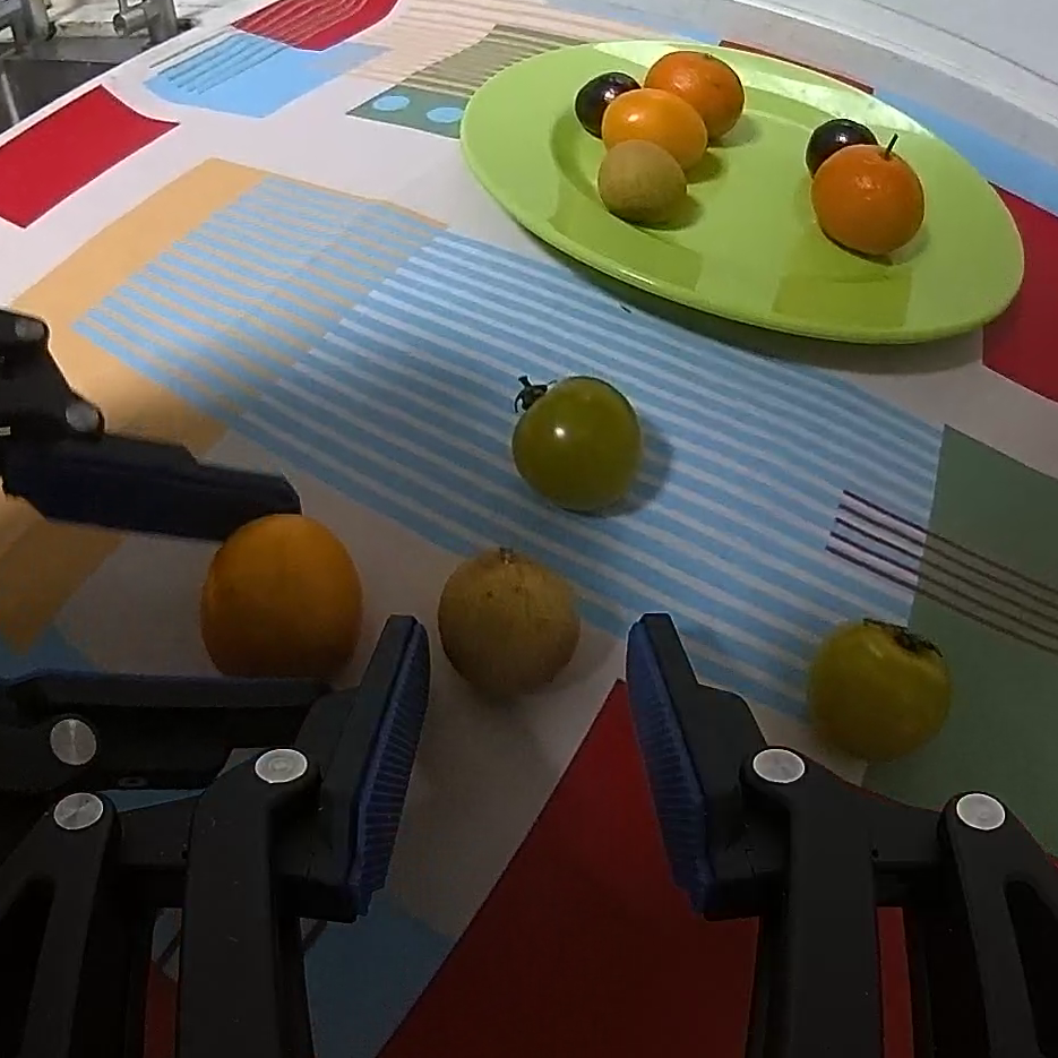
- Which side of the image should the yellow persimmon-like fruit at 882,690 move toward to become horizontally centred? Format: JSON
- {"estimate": "left"}
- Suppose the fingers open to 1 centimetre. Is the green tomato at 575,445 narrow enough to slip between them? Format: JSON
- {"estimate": false}
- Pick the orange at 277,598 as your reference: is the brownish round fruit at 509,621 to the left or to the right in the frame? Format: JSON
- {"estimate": "right"}
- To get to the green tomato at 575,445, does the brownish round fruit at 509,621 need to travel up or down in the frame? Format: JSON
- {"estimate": "up"}
